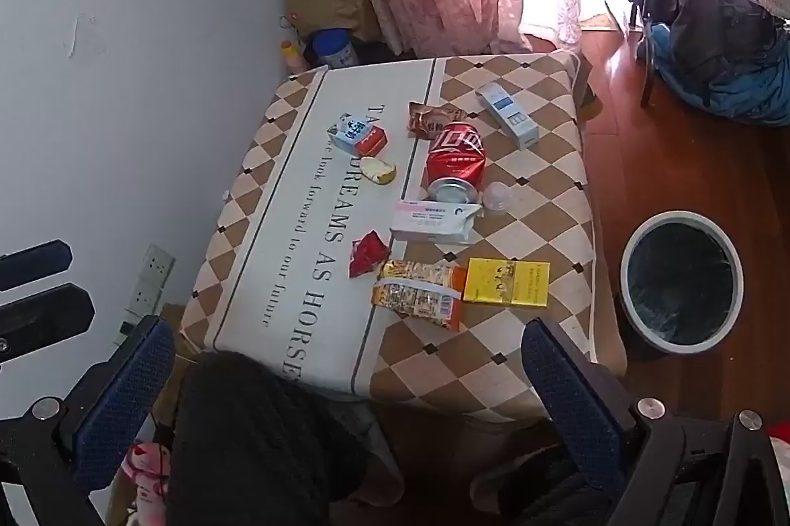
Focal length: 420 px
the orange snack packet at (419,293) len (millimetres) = 105
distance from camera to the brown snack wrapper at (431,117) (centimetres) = 61.9
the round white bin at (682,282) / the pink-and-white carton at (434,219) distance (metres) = 0.600
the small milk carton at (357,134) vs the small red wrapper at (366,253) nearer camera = small red wrapper
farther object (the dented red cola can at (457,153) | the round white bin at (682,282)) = round white bin
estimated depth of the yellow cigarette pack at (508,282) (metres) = 0.457
